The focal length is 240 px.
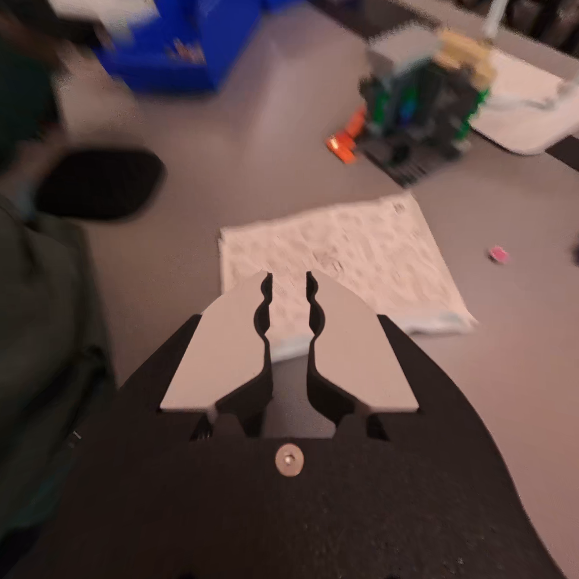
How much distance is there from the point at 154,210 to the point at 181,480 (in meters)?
0.36

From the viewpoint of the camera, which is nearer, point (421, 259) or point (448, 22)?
point (421, 259)

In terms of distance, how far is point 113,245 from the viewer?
12.24 inches

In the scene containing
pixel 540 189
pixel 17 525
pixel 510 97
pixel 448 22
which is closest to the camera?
pixel 17 525

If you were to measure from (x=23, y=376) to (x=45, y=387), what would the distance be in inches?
1.00

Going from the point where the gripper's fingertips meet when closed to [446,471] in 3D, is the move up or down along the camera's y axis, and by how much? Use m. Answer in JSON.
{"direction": "down", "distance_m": 0.047}

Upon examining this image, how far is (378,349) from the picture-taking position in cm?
7.9

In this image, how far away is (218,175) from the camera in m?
0.34

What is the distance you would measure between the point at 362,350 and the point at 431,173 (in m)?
0.32

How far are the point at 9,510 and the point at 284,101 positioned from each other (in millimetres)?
582

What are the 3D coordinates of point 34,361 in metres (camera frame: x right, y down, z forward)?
(-0.208, 0.059, 0.198)

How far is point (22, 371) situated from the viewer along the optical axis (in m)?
0.19

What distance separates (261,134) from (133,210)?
217mm

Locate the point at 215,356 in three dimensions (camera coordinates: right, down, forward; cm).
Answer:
(-2.4, 2.1, 7.7)

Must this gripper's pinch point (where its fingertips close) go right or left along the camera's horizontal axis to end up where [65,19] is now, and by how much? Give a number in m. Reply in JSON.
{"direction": "left", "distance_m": 0.215}

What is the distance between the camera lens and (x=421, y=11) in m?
0.47

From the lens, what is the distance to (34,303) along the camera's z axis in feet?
0.72

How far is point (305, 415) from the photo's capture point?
21.3 centimetres

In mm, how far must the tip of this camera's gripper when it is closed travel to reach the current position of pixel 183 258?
198

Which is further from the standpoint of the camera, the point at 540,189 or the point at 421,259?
the point at 540,189

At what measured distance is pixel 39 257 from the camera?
0.25m

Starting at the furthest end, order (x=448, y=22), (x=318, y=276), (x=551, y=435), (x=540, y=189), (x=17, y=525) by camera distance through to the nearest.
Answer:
(x=448, y=22), (x=540, y=189), (x=17, y=525), (x=551, y=435), (x=318, y=276)

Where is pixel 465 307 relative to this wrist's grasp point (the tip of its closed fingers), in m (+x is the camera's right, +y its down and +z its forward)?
(0.164, 0.026, 0.082)

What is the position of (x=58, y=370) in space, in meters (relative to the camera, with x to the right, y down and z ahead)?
(-0.203, 0.071, 0.214)

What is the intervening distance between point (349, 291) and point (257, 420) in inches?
6.38

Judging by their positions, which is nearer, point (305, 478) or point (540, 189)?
point (305, 478)

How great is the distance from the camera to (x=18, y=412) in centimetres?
19.2
